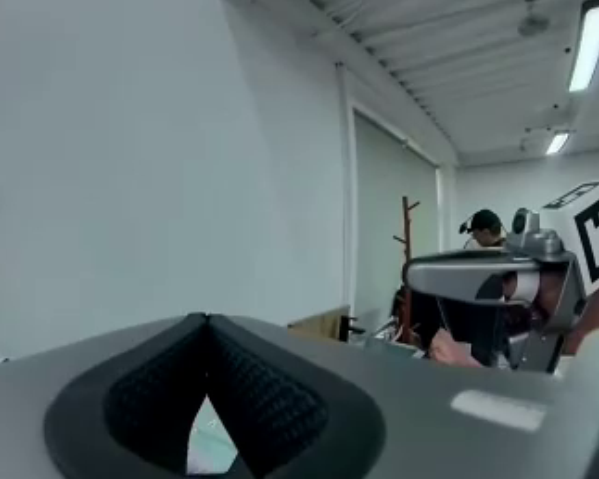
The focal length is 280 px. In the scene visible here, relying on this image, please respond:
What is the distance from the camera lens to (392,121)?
293.9 cm

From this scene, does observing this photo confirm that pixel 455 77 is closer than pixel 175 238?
No

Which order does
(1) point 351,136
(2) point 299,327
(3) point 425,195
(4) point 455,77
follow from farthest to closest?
(3) point 425,195
(4) point 455,77
(1) point 351,136
(2) point 299,327

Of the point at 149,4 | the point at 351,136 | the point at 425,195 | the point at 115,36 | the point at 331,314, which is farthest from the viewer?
the point at 425,195

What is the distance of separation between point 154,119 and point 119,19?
41.5 centimetres

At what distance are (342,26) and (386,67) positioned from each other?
0.784m

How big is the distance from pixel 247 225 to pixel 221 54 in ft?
2.548

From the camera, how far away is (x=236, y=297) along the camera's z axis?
1.177 m

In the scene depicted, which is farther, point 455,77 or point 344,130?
point 455,77

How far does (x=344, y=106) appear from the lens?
188.0cm

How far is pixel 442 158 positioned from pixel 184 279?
460.1 cm

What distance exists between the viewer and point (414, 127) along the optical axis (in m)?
3.229

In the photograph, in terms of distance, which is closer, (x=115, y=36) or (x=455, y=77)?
(x=115, y=36)

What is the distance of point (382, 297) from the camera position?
2927mm

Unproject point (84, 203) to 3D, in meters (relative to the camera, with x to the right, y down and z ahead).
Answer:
(-0.635, -0.089, 0.668)

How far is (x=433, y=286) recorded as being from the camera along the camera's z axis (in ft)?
0.764

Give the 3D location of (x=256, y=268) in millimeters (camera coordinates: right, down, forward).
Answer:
(-184, 131, 1261)

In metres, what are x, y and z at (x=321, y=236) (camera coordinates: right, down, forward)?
(0.128, -0.015, 1.678)

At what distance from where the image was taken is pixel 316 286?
164.7 centimetres

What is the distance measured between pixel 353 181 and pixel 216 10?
4.372 feet

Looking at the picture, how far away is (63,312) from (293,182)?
3.844 feet

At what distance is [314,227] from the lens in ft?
5.277

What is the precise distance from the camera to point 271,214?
1321 mm
